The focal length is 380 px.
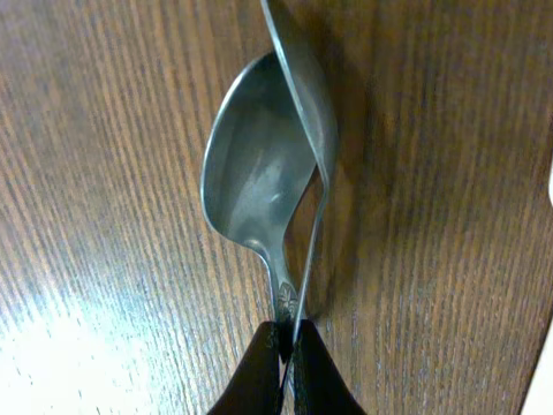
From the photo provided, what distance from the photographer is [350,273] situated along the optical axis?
0.323ft

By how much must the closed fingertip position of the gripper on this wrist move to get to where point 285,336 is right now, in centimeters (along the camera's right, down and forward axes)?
(0.0, 0.0, 0.4)

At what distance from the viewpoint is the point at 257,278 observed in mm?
97

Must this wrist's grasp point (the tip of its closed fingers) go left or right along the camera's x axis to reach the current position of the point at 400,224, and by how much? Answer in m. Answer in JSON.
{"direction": "right", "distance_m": 0.029}

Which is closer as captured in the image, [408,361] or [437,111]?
[437,111]

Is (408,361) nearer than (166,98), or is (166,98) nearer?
(166,98)

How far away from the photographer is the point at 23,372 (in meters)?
0.102

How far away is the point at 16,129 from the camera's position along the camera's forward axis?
81 mm

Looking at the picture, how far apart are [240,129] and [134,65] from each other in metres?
0.025

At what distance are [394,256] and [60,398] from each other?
0.328 ft

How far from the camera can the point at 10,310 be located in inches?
3.74

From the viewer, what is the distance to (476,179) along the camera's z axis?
0.092 meters

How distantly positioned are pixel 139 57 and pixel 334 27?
0.041m

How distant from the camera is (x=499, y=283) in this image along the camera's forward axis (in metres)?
0.103

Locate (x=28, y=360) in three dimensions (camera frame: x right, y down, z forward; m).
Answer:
(-0.066, 0.040, 0.100)

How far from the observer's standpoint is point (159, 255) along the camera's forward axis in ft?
0.304

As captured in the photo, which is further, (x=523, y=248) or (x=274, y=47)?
(x=523, y=248)

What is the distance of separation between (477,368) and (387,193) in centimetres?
6.8

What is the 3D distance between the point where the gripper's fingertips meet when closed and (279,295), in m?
0.012

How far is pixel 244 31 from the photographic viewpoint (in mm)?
77

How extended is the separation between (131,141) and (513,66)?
8.8 centimetres

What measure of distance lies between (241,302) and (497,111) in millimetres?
79

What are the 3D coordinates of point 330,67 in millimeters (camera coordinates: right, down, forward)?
(12, -30, 81)

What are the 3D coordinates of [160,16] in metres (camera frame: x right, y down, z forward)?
(-0.023, -0.038, 0.075)

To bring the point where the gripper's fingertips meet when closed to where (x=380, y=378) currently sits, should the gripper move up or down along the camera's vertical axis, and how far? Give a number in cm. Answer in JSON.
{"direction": "down", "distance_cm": 1.8}
